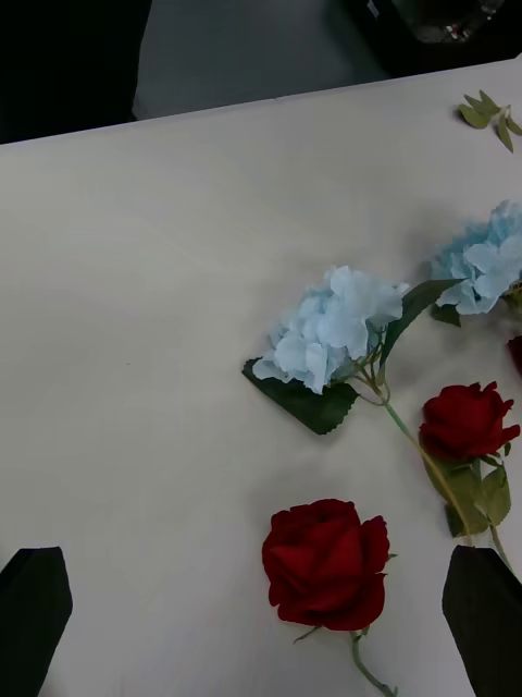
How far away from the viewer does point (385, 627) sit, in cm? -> ~33.2 centimetres
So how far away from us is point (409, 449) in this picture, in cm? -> ~39.7 centimetres
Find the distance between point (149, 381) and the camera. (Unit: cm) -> ~32.8 centimetres
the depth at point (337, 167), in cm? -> ~49.2 centimetres
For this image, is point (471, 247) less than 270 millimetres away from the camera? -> No
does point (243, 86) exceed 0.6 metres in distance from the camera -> Yes
